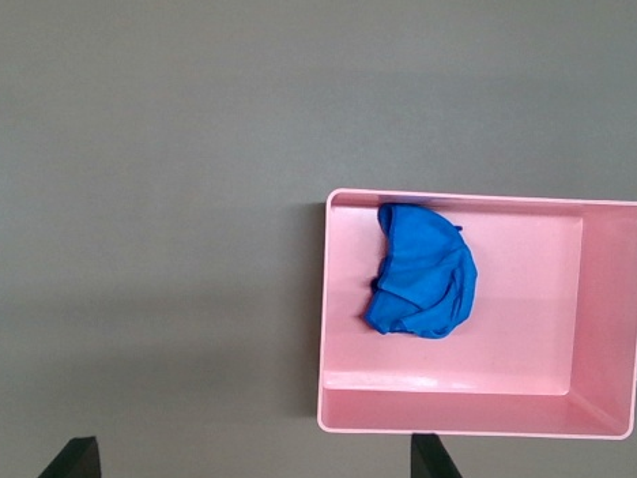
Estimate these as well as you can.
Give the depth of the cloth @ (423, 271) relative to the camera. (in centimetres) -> 58.7
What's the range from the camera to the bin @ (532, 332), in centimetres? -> 63.8
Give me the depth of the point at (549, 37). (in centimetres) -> 62.0
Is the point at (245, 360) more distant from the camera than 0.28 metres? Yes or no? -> yes
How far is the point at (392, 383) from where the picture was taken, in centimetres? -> 63.0
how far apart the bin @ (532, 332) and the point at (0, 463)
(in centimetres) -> 65.7
